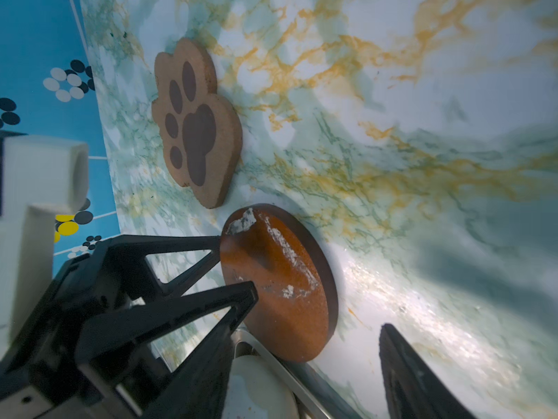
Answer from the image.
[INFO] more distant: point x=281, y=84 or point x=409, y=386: point x=281, y=84
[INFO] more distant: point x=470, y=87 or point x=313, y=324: point x=313, y=324
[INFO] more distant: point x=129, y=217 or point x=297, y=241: point x=129, y=217
